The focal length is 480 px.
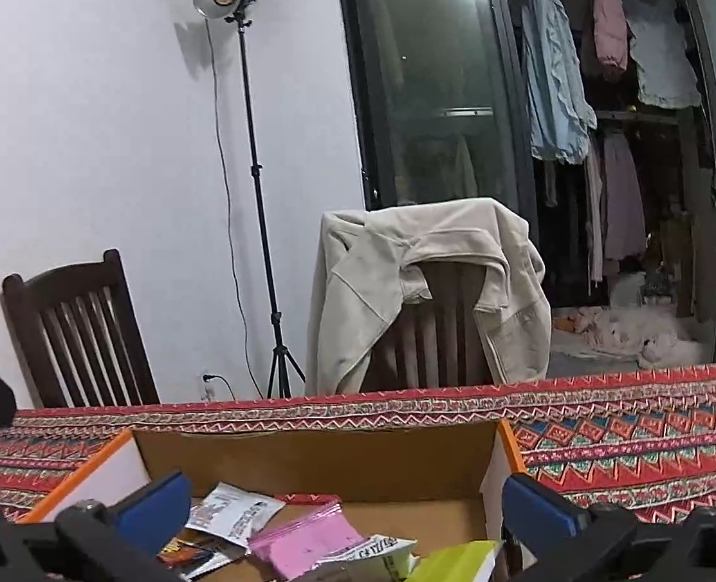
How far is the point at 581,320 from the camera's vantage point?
3.110 m

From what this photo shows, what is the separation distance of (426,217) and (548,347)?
1.391 feet

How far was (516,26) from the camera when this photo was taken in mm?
2295

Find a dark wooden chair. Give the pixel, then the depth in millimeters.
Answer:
(83,330), 946 millimeters

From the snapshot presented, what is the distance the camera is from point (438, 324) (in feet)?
3.725

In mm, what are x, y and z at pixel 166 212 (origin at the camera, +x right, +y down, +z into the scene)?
(-585, -256, 1388)

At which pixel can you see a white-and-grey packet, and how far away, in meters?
(367, 568), 0.193 meters

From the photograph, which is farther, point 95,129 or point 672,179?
point 672,179

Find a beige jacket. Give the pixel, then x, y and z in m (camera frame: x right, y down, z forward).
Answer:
(424, 279), at (0.156, -0.029, 1.114)

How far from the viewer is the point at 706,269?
284.8cm

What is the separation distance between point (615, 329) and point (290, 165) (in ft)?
7.616

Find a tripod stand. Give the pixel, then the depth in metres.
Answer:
(258, 173), 1.718 metres

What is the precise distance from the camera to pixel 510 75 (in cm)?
177.3

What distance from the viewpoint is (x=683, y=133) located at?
9.735 ft

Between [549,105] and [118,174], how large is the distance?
2.043m

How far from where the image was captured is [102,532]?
2.70 inches

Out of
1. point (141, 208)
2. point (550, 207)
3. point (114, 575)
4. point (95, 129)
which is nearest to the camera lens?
point (114, 575)

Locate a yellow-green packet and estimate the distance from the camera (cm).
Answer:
[444,578], 17.7 cm

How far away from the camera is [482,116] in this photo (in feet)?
6.198

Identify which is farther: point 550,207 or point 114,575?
point 550,207

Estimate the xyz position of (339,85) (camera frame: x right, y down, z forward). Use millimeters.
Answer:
(-70, -822, 1785)

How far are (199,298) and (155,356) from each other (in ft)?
1.031
